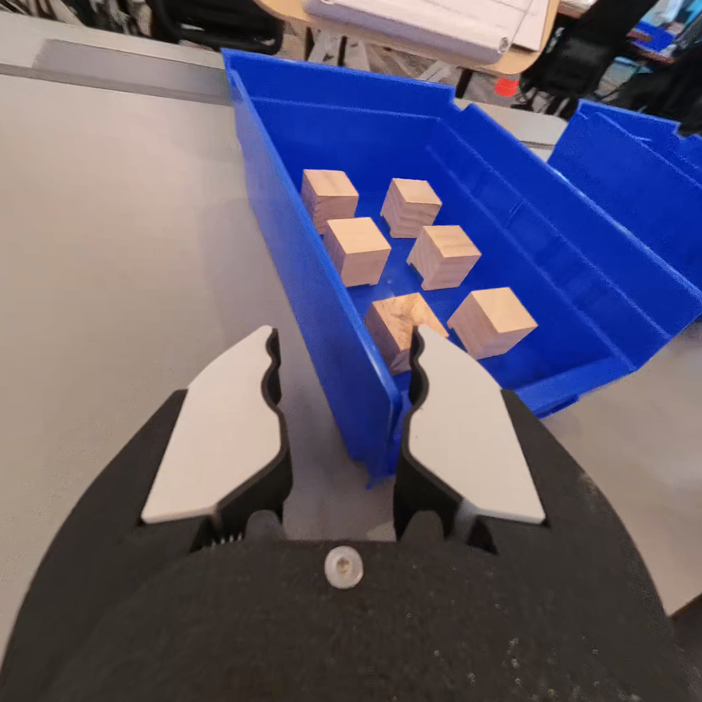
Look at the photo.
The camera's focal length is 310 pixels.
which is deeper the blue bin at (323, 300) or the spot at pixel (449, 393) the blue bin at (323, 300)
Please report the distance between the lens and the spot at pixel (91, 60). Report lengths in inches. 14.8 in
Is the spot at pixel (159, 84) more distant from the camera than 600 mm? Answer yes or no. no
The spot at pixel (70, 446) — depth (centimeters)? 15.5 cm
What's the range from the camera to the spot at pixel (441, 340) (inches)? 4.5 in
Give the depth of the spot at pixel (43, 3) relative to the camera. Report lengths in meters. 1.217 m
